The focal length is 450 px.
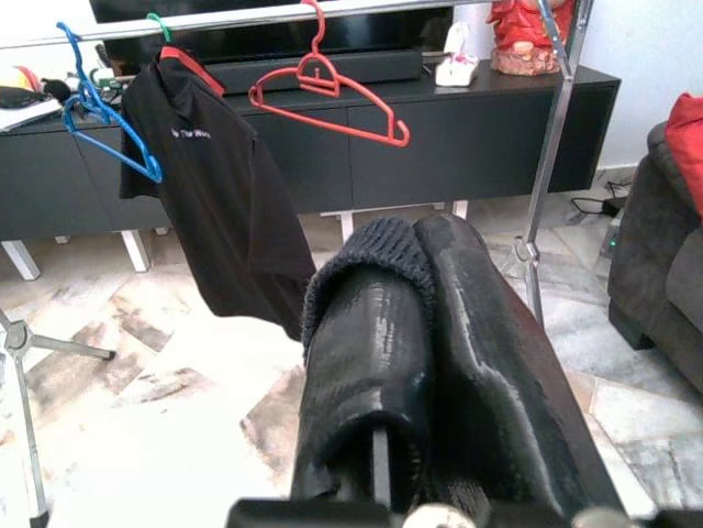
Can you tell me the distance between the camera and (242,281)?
2.885 feet

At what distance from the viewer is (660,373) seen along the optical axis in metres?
1.085

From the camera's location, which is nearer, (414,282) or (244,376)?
(414,282)

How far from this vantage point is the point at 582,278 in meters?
1.399

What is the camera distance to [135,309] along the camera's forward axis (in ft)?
4.564

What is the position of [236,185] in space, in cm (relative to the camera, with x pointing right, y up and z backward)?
(-18.0, 11.5, -70.0)

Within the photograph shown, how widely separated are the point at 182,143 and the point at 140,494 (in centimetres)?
71.7

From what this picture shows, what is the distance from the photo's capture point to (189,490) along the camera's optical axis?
0.916m

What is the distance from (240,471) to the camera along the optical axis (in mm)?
943

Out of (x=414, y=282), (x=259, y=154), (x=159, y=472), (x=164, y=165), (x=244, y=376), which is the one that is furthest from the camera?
(x=244, y=376)

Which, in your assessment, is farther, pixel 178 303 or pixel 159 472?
pixel 178 303

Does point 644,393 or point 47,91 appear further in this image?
point 47,91

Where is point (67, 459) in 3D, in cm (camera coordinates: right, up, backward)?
(-63.0, -44.3, -98.7)

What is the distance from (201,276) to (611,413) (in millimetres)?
956

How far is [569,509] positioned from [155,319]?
1.439 metres

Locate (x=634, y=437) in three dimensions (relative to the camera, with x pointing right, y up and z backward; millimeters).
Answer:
(606, -382, -955)

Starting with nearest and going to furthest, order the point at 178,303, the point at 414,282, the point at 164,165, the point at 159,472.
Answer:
the point at 414,282 → the point at 164,165 → the point at 159,472 → the point at 178,303

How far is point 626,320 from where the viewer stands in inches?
45.50

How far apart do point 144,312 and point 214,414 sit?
1.609 feet

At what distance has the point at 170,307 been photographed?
1391 mm

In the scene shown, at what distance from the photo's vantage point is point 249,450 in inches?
38.62

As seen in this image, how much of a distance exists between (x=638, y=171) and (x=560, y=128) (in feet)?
1.106

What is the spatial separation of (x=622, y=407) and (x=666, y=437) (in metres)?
0.094
